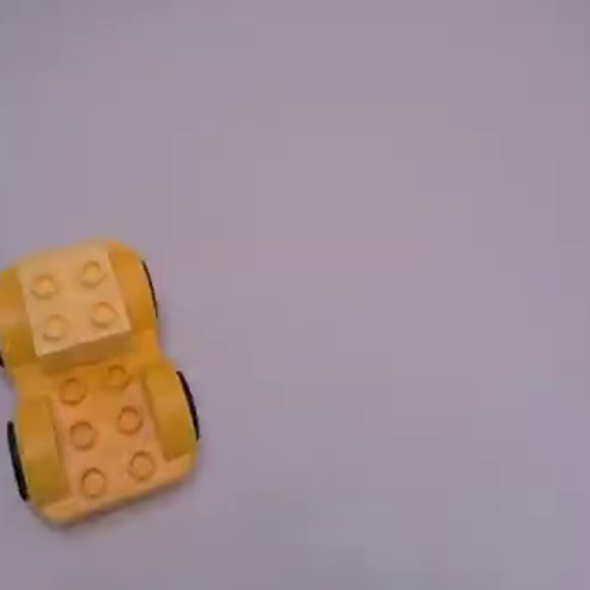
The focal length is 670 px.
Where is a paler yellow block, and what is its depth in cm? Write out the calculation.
Position in the image: (105, 426)
Endpoints: (57, 250), (120, 502)
Span in the image = sqrt((120 - 57)^2 + (502 - 250)^2) = 260 px
Real span: about 8.9 cm
Distance = focal length * real span / span in the image = 670 * 8.9 / 260 = 22.9 cm
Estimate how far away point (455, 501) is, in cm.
25.7
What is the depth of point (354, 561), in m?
0.239
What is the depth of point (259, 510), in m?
0.242
